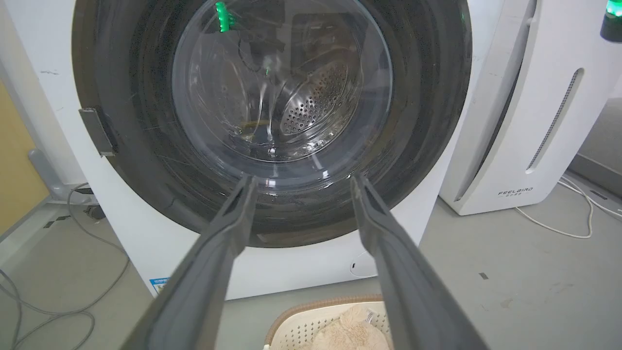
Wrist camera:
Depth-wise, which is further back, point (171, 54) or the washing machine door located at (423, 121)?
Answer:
The washing machine door located at (423, 121) is the farther one.
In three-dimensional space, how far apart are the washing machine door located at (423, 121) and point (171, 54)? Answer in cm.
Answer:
The distance is about 35 cm.
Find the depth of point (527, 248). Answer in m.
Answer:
Depth: 0.69 m.
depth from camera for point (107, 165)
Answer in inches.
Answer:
13 in.
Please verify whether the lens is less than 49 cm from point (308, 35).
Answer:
yes
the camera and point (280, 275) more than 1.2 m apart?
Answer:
no
